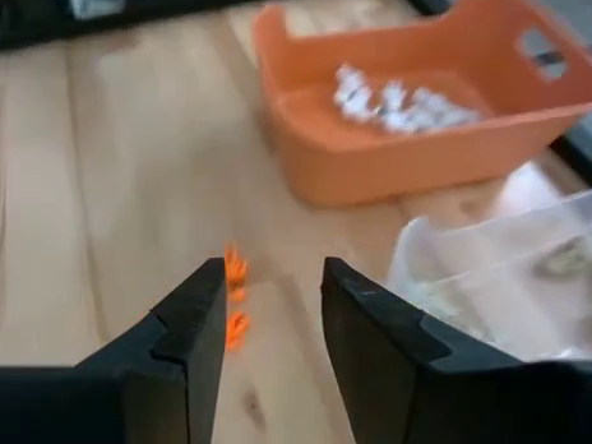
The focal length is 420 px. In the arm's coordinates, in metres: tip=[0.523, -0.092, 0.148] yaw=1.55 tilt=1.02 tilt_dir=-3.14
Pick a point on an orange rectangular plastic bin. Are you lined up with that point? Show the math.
Orange rectangular plastic bin: pixel (351, 163)
Spot straight below the gripper: (272, 409)
Error right in the picture ~ 0.049 m
Error up in the picture ~ 0.113 m
Picture right, in the arm's axes = (cos(yaw), sin(yaw)) = (cos(1.55), sin(1.55)) = (0.021, 1.000)
Picture up, in the arm's axes = (-sin(yaw), cos(yaw)) = (-1.000, 0.021)
Move = error right * picture right + error up * picture up = 0.049 * (0.021, 1.000) + 0.113 * (-1.000, 0.021) = (-0.112, 0.051) m
New position = tip + move = (0.523, -0.092) + (-0.112, 0.051) = (0.411, -0.041) m
Distance to move = sqrt((-0.112)**2 + 0.051**2) = 0.123 m
Lined up (within 0.02 m)? 0.123 >= 0.02, so no
